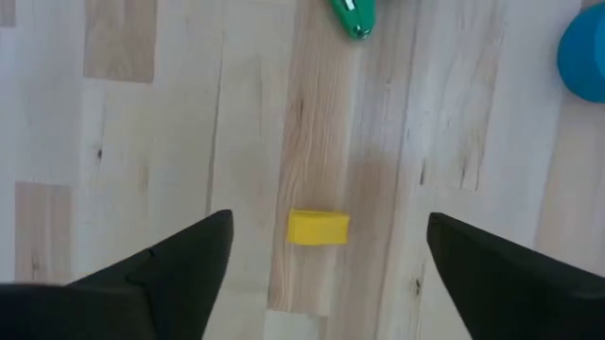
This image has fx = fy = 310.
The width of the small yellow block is 2.1 cm.
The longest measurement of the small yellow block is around 3.6 cm.
